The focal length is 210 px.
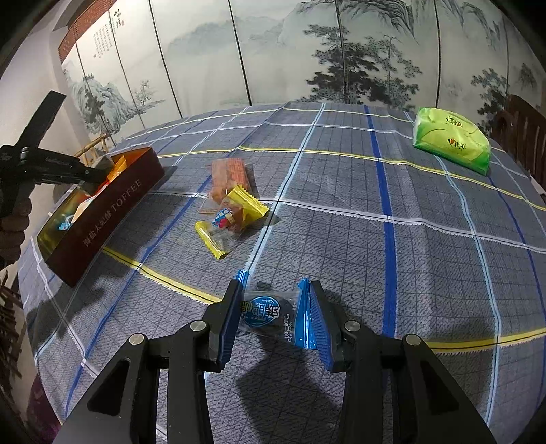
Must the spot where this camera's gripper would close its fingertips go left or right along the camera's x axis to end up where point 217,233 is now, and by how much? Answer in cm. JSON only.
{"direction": "left", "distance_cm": 4.8}

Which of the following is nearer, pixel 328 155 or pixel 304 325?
pixel 304 325

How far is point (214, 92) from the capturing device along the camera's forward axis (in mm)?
955

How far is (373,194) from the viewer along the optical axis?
191 millimetres

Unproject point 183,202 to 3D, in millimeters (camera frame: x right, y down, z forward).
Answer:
(-107, -34, 230)

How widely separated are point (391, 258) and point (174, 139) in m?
0.490

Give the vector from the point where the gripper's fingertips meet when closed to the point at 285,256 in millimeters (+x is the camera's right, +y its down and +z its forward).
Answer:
(8, -18, 29)

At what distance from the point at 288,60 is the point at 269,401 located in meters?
1.100

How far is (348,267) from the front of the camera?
0.468 ft

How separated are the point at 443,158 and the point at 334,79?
0.782 m

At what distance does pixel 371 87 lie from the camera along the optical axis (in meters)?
0.721

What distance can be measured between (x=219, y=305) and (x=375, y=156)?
0.254 meters

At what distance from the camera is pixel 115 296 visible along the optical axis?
0.150 meters

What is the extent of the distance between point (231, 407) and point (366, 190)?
21.6cm

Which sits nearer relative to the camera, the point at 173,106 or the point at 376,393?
the point at 376,393

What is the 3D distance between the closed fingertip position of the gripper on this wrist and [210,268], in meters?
0.061

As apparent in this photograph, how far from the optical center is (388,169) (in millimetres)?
217

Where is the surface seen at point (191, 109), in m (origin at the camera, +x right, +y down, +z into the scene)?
(-0.508, -0.752, 1.064)

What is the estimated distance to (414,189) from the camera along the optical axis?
18.8 centimetres

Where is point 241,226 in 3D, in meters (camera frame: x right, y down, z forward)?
(-0.027, -0.004, 0.173)

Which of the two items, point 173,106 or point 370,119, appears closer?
point 370,119

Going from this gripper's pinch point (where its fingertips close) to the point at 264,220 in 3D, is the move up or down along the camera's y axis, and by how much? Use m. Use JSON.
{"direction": "up", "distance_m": 0.046}

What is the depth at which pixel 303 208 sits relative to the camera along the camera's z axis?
7.49 inches

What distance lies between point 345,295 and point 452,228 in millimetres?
131

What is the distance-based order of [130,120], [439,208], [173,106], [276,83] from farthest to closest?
1. [130,120]
2. [173,106]
3. [276,83]
4. [439,208]

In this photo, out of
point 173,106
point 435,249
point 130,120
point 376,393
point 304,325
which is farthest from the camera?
point 130,120

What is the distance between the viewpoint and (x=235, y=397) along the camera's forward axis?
0.093m
